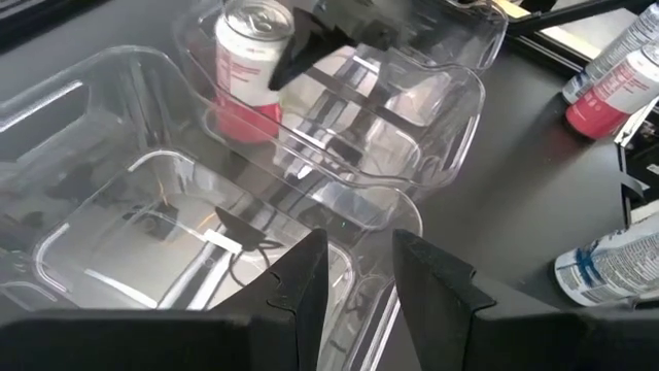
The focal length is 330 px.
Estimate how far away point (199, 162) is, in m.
0.329
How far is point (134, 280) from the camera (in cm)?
26.2
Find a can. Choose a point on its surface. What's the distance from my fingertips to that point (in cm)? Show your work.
Where the fingertips would meet: pixel (363, 247), depth ≈ 11.0 cm
Can: pixel (625, 91), depth ≈ 44.3 cm
Forward = object depth - fingertip depth = 44.3 - 11.0 = 33.3 cm
Right of the fingertips ≈ 38.3 cm
Down from the fingertips ≈ -15.0 cm
Distance = √(forward² + right² + down²) = √(33.3² + 38.3² + (-15.0)²) = 52.9 cm
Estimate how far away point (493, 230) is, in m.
0.378
